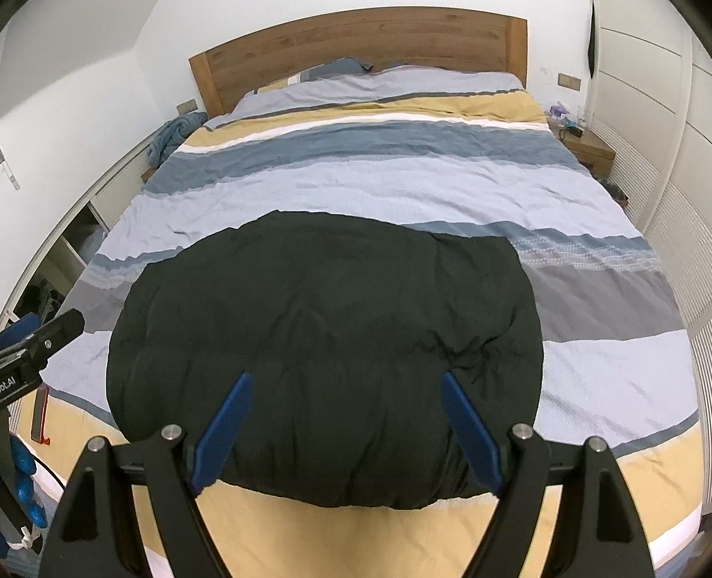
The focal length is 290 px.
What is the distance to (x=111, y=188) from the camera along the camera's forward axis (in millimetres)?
1145

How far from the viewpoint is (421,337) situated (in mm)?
240

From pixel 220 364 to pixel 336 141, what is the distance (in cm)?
79.3

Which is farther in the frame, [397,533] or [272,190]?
[272,190]

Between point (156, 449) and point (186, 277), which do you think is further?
point (186, 277)

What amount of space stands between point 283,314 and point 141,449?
20.4 cm

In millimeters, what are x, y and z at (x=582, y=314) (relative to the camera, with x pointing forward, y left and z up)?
(355, -356, -38)

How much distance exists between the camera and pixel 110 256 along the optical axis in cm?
63.6

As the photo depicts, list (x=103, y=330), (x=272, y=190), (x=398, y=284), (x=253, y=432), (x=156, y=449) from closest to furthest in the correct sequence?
(x=156, y=449) < (x=253, y=432) < (x=398, y=284) < (x=103, y=330) < (x=272, y=190)

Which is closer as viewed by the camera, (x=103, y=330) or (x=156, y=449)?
(x=156, y=449)

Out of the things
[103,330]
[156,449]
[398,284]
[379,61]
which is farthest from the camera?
[379,61]

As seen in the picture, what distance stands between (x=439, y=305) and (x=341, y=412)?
0.126 meters

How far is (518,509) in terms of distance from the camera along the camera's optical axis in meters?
0.043

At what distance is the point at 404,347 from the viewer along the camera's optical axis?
0.783ft

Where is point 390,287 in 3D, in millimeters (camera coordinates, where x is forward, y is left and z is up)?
(269, -32, 2)

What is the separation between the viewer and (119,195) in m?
1.215

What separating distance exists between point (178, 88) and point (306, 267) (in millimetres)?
1868

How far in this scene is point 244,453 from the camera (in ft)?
0.715

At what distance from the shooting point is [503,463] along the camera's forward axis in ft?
0.202

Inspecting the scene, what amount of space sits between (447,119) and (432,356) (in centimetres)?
97.4

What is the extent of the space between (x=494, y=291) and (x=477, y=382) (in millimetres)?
97

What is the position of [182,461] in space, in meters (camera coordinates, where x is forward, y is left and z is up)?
(0.060, 0.048, -0.048)

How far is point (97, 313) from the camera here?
1.631ft
